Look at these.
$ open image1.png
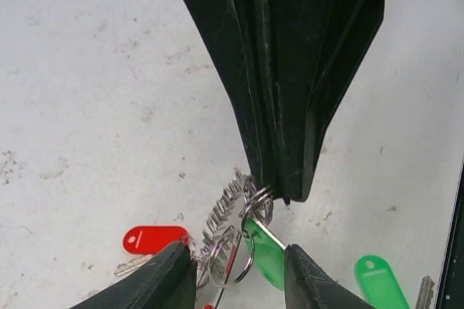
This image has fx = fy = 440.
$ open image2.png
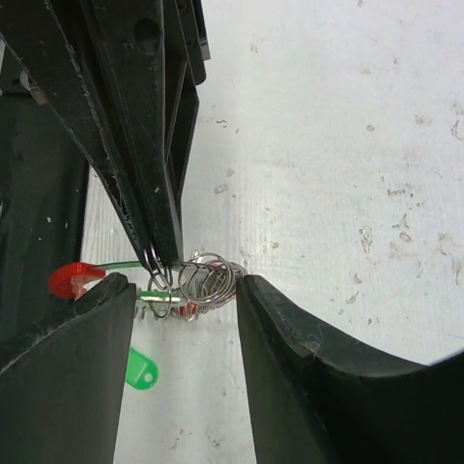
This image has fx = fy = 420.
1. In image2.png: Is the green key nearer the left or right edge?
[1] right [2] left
[2]
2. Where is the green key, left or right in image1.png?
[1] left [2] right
[2]
